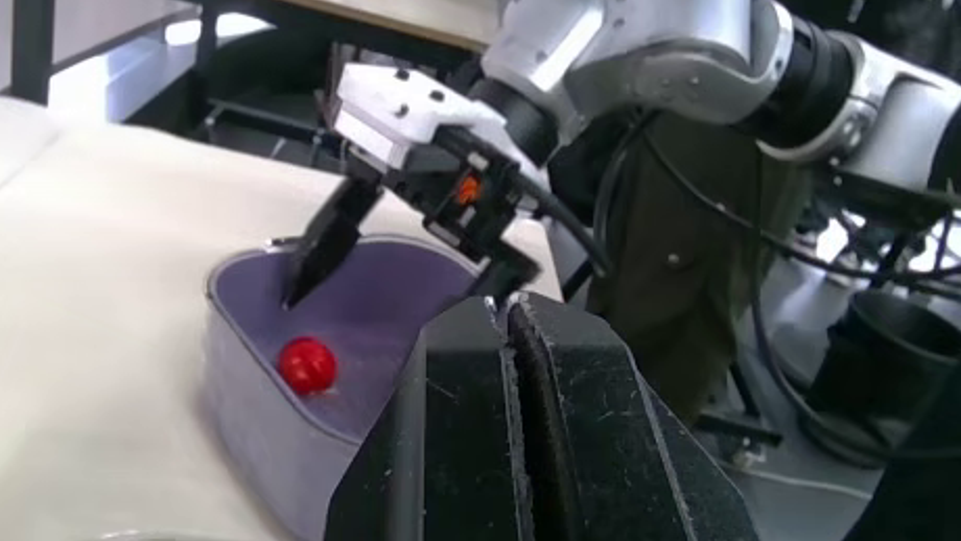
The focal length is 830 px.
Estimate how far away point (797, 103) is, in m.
0.361
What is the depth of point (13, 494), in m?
0.334
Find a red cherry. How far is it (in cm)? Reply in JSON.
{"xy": [308, 366], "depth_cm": 39.4}
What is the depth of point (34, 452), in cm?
35.5
